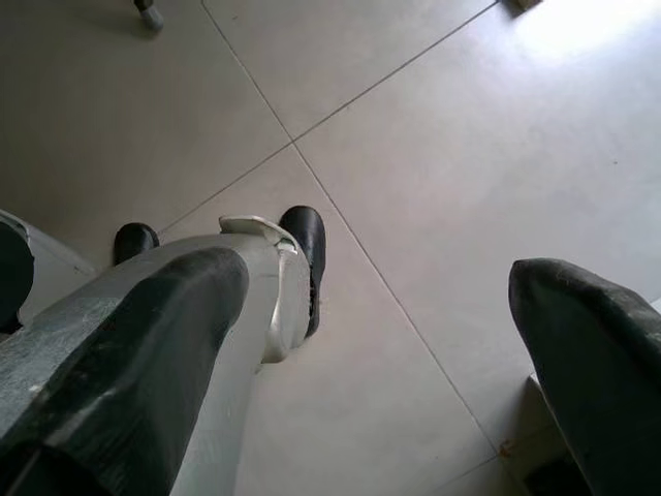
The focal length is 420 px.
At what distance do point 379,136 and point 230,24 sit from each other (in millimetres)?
267

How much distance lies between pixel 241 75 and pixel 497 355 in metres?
0.567

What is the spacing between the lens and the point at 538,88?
1.969ft

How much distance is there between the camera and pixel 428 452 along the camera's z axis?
2.137 feet

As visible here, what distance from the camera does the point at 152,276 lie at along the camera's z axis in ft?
0.259

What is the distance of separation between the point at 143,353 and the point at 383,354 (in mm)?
610

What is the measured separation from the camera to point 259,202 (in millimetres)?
622

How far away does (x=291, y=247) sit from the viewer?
1.193 ft

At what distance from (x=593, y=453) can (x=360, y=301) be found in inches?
22.16

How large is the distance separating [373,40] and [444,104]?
138 millimetres

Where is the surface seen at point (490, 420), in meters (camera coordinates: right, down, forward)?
(0.245, 0.275, 0.645)

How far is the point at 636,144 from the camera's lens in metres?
0.604

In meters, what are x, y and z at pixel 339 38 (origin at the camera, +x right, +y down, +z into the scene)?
(0.010, -0.293, 0.596)

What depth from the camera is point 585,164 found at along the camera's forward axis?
1.997 feet

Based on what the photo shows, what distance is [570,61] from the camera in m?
0.596

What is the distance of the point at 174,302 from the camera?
7.0cm

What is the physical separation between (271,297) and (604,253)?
22.24 inches

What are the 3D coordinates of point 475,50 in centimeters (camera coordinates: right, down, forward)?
(20.6, -27.7, 59.6)
